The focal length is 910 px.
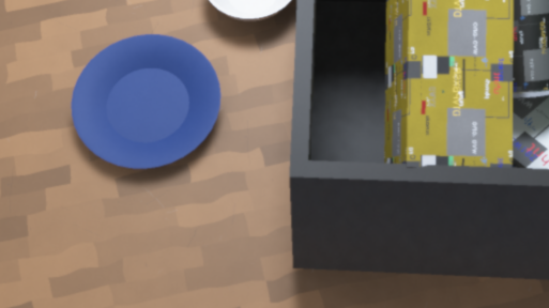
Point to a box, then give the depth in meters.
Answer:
(450, 27), 0.637 meters

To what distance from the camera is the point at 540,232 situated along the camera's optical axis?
708mm

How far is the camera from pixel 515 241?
73.0 centimetres

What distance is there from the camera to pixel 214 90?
2.921ft

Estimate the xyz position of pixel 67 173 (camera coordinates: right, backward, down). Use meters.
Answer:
(-0.202, -0.876, 0.019)

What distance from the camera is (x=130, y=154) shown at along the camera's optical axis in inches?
34.20

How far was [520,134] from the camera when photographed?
779 mm

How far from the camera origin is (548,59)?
75.1 cm

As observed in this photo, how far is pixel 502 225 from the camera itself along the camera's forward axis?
0.697 metres

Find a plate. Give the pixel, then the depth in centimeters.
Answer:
[146,101], 90.1 centimeters

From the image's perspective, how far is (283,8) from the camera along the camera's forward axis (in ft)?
2.983

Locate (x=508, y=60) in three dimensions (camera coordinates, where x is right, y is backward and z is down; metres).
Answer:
(0.163, -0.640, -0.065)
